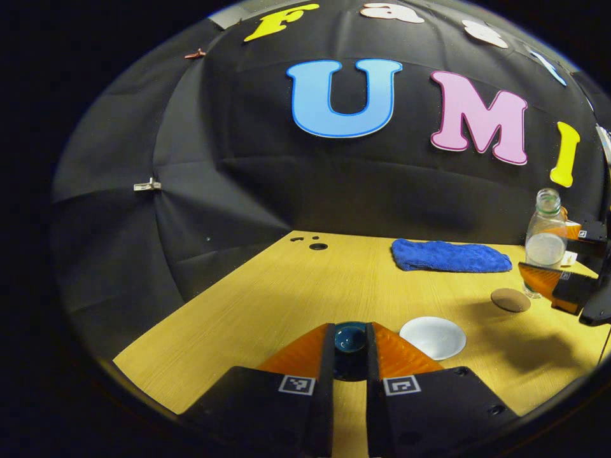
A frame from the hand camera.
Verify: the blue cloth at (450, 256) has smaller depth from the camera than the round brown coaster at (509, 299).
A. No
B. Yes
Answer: A.
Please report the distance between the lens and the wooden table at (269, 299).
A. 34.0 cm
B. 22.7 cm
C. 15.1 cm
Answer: A.
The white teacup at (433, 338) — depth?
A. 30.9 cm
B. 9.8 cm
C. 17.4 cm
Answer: C.
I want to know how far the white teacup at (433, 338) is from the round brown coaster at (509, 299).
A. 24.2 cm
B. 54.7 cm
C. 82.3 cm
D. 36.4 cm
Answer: A.
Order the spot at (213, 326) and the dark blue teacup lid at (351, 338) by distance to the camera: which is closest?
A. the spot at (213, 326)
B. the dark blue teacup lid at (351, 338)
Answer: B.
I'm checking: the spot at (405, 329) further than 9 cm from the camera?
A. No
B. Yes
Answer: B.
